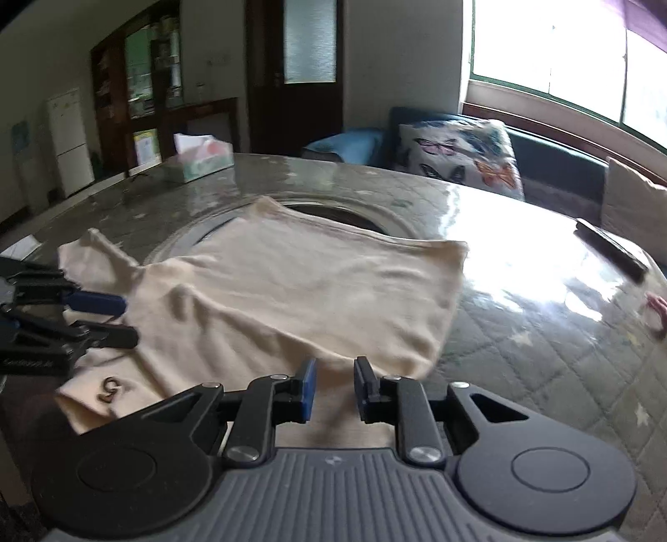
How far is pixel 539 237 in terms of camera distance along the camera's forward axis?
376 millimetres

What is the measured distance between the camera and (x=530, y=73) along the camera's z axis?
1.622 m

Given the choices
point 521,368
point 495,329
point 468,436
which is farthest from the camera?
point 495,329

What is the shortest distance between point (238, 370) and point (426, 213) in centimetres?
33.6

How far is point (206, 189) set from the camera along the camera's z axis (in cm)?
50.1

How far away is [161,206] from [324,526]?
53.0cm

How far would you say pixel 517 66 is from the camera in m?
1.644

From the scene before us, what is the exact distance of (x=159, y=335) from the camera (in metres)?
0.207

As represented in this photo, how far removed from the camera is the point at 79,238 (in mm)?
357

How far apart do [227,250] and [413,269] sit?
0.200 meters

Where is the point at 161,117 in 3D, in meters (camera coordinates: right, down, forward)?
(-1.310, -1.306, 1.846)

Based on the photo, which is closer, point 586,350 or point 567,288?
point 586,350

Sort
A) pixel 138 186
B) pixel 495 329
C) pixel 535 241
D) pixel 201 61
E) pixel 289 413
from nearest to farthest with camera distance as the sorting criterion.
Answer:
pixel 289 413
pixel 495 329
pixel 535 241
pixel 138 186
pixel 201 61

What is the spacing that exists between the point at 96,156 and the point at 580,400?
17.292 feet

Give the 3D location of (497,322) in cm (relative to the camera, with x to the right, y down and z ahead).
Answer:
(14.3, 2.9, 24.1)

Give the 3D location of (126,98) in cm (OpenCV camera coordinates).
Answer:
(-284.3, -262.4, 295.9)

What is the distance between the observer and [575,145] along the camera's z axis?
1480mm

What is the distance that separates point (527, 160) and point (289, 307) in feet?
5.733

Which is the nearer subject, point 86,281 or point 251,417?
point 251,417

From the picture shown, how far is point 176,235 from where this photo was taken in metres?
0.366

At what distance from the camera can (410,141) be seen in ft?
4.715

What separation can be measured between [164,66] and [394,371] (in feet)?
12.135

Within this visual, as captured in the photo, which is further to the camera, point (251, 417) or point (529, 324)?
point (529, 324)
